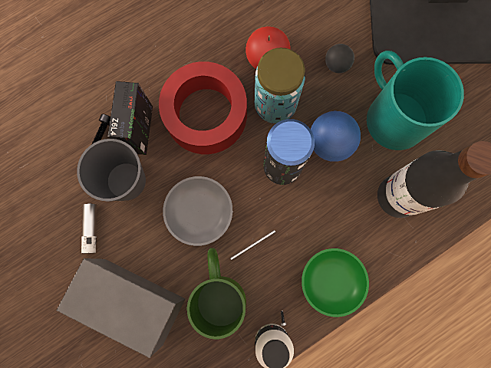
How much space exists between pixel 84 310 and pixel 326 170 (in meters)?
0.355

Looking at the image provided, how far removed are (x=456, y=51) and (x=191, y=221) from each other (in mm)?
444

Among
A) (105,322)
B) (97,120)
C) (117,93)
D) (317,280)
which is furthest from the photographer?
(97,120)

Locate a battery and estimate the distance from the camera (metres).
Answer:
[89, 228], 0.608 metres

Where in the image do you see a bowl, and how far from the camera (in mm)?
(335, 282), 607 mm

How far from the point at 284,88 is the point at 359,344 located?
2.973 feet

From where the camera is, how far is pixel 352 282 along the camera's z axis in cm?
60.5

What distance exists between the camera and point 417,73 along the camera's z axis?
0.581m

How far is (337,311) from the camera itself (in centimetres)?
58.8

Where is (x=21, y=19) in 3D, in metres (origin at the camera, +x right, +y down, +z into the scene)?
(-0.331, -0.242, 0.679)

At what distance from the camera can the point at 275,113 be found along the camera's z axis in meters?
0.599

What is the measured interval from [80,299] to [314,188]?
327 mm

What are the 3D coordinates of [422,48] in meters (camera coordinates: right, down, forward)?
(0.251, -0.192, 0.655)

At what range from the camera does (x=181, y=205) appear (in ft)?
2.054

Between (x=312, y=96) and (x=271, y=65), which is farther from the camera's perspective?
(x=312, y=96)

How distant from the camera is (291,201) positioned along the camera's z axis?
630 millimetres

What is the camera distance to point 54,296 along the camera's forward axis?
24.05 inches

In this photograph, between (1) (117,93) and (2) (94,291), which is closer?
(2) (94,291)

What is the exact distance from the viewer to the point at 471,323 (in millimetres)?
1223
